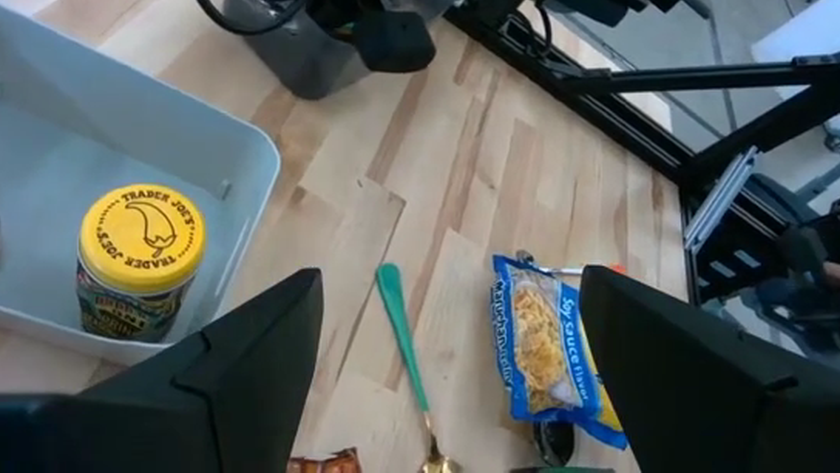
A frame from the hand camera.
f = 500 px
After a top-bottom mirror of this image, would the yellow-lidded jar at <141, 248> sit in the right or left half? Left
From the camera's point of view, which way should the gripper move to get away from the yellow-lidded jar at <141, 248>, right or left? Right
